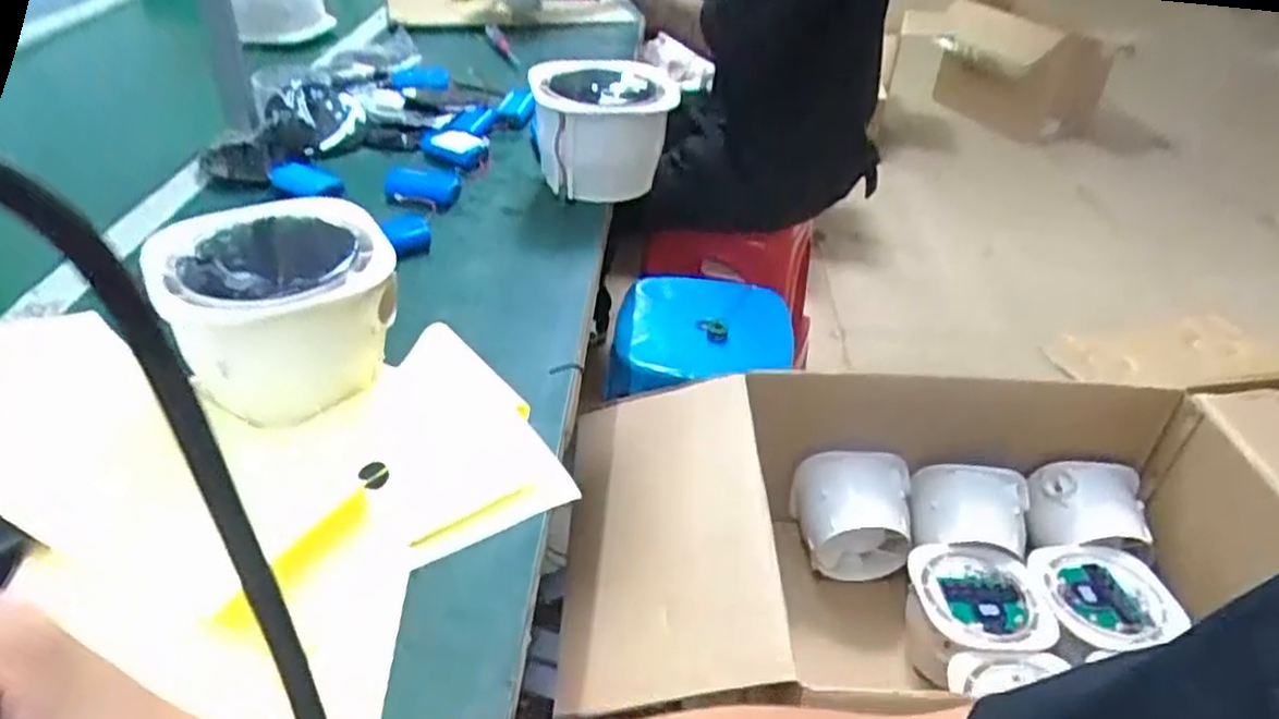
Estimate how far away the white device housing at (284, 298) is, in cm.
51.5
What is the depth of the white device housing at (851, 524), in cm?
99.5
